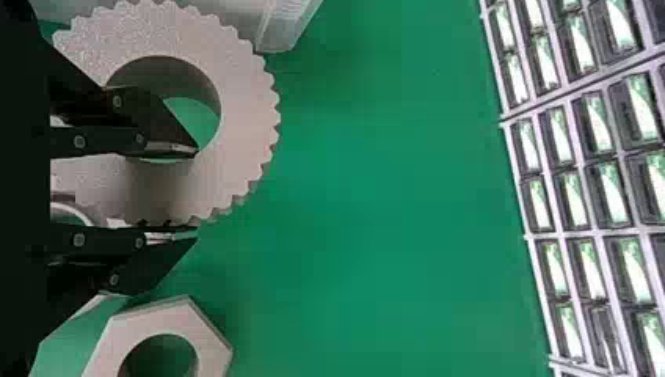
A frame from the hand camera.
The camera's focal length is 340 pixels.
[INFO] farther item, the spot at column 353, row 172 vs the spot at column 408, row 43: the spot at column 408, row 43
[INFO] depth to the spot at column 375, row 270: 14.5 inches
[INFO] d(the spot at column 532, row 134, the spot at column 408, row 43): 8.0 inches
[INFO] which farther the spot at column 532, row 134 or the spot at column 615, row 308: the spot at column 532, row 134
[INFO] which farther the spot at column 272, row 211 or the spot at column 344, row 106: the spot at column 344, row 106
